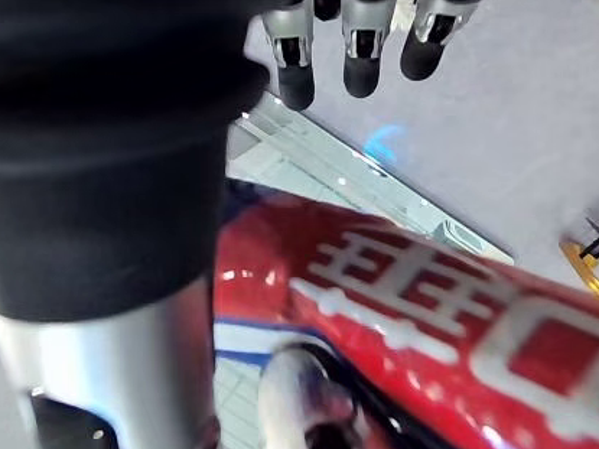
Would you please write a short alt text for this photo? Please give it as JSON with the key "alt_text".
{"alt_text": "Close-up view from a robot hand with black and silver fingers beside a shiny package with large white characters, above a pale floor."}

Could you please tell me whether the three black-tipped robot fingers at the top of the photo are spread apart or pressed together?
The three fingers are spread apart, with gaps between their tips.

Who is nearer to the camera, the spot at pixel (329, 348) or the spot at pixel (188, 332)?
the spot at pixel (188, 332)

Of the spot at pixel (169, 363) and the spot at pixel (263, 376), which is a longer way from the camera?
the spot at pixel (263, 376)

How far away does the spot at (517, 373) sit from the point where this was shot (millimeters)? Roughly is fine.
66 mm

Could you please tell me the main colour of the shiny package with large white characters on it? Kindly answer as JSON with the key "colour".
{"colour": "red"}

